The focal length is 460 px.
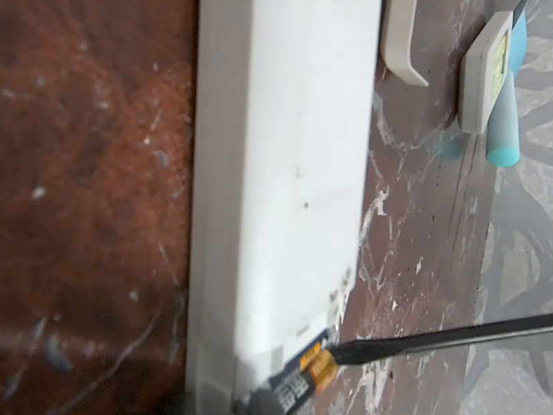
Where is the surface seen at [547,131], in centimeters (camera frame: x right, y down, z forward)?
(37.6, -10.5, 69.1)

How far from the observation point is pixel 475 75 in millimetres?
309

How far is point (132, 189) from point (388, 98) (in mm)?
142

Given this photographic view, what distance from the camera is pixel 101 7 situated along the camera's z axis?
0.064 m

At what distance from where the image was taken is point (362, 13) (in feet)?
0.351

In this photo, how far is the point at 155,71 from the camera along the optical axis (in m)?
0.076

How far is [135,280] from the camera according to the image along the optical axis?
0.082 metres

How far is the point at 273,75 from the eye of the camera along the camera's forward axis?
0.266 ft

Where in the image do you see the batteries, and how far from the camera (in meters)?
(307,378), 0.116 meters

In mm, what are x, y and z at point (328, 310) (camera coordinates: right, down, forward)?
(12, 24, 123)

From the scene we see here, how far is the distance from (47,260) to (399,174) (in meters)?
0.188

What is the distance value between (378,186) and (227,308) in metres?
0.125

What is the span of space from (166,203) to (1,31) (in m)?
0.041

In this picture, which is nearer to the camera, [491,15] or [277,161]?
[277,161]

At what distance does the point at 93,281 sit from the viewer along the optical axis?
73mm

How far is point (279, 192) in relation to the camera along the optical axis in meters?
0.090

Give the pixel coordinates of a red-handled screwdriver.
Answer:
(454, 334)

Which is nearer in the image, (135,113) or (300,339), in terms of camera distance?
(135,113)

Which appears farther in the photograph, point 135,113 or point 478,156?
point 478,156
